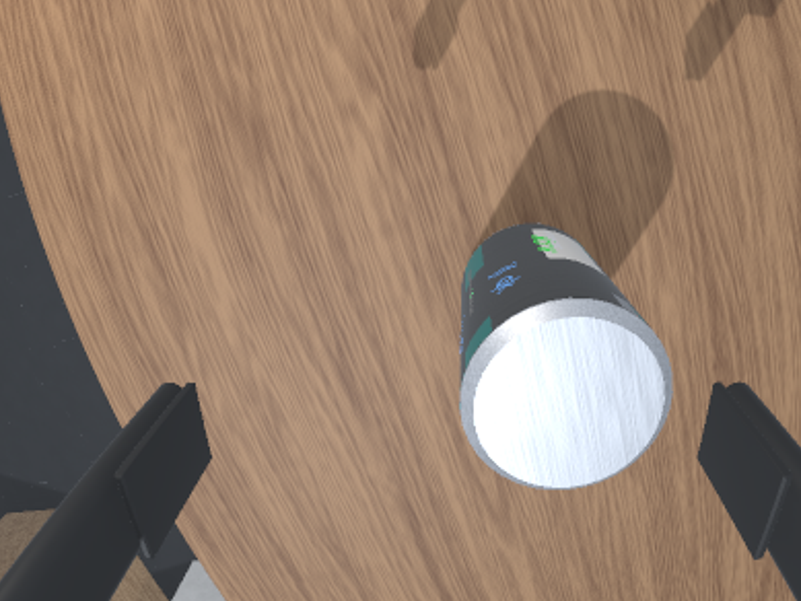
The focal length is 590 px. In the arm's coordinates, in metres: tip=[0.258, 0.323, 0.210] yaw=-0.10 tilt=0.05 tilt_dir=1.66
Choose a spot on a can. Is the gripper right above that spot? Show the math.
Can: at (554, 363)
Where the gripper would land: (459, 244)
Offset right in the image: about 0.028 m
Offset up in the image: about -0.006 m
Image right, in the arm's axes = (cos(yaw), sin(yaw)) = (cos(-0.10), sin(-0.10)) = (0.995, -0.100)
Image up, in the arm's axes = (-sin(yaw), cos(yaw)) = (0.100, 0.995)
Move = offset right * image right + offset up * image up = 0.028 * (0.995, -0.100) + (-0.006) * (0.100, 0.995) = (0.027, -0.009) m
Target = tip + move = (0.258, 0.323) + (0.027, -0.009) = (0.285, 0.314) m
Distance to move = sqrt(0.027^2 + (-0.009)^2) = 0.028 m
Lined up (within 0.02 m)? 0.028 >= 0.02, so no
